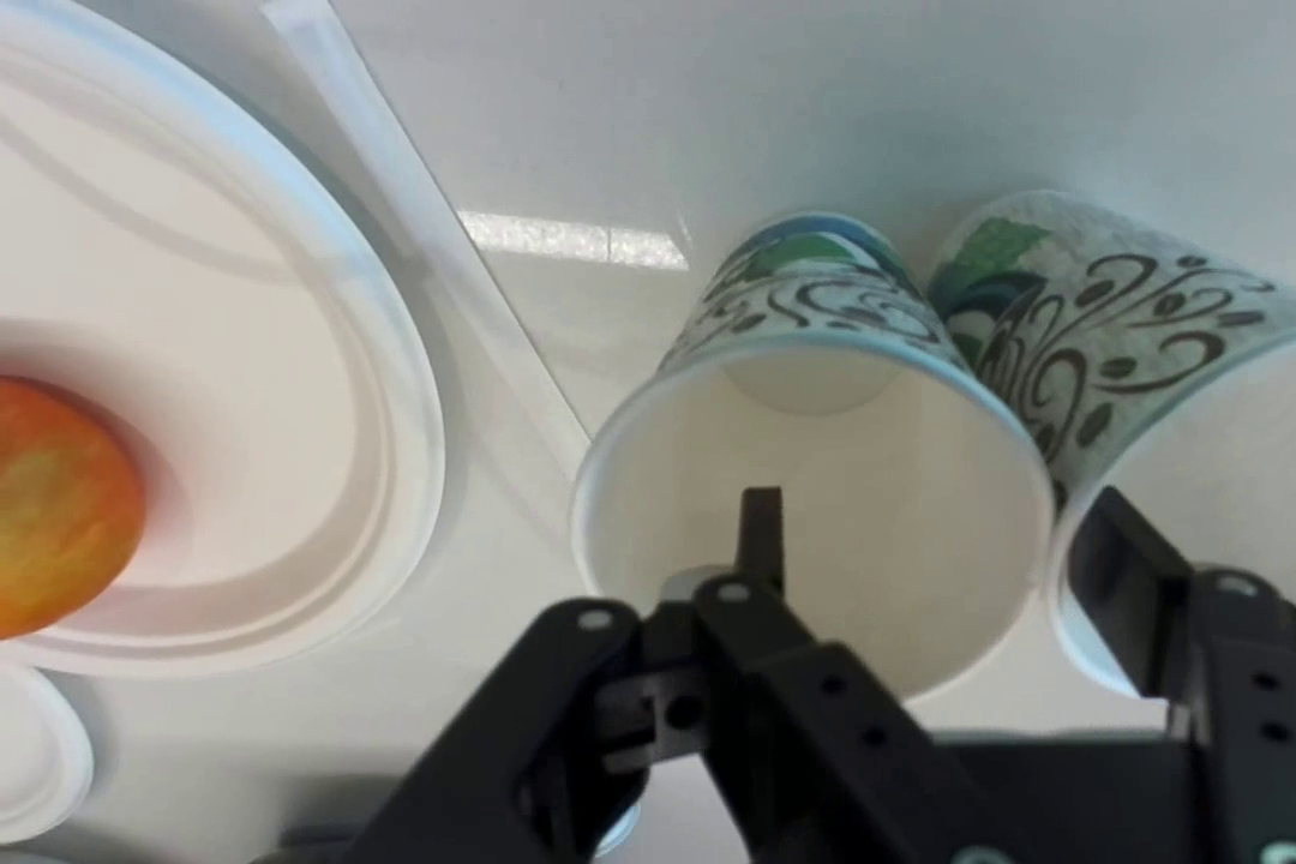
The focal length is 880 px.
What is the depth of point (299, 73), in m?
0.218
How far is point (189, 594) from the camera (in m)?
0.303
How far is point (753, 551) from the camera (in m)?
0.139
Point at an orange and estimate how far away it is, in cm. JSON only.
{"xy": [60, 509], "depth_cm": 24.0}
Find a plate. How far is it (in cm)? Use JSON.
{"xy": [413, 461], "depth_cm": 26.5}
